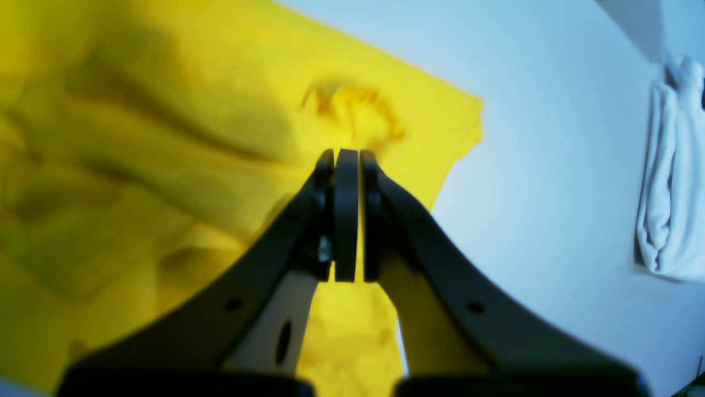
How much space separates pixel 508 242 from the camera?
0.869 ft

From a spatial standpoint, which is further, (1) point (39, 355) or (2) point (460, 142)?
(2) point (460, 142)

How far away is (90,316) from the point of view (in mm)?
148

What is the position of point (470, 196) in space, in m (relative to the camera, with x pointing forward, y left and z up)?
(0.246, -0.095, 0.002)

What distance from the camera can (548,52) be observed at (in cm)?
28.2

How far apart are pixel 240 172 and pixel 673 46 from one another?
54.6cm

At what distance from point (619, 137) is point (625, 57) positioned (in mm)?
91

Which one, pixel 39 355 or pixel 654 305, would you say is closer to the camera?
pixel 39 355

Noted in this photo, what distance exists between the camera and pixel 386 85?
213 mm

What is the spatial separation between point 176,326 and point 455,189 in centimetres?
22.1

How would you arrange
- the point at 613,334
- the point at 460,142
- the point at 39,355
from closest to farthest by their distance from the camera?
the point at 39,355, the point at 460,142, the point at 613,334

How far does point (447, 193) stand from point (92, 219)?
22.2 centimetres

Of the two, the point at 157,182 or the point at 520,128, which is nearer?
the point at 157,182

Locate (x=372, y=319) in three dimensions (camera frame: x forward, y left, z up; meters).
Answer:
(0.212, -0.013, -0.085)

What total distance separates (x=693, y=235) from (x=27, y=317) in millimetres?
571

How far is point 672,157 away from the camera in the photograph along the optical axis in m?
0.345

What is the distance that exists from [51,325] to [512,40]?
368 millimetres

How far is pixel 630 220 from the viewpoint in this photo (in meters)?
0.343

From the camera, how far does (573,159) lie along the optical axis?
0.298 m

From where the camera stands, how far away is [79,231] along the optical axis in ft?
0.479

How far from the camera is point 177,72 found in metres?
0.162

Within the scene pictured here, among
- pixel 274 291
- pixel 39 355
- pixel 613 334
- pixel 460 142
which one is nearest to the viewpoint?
pixel 274 291

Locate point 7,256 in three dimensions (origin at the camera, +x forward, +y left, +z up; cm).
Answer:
(13.5, 15.8, -2.6)
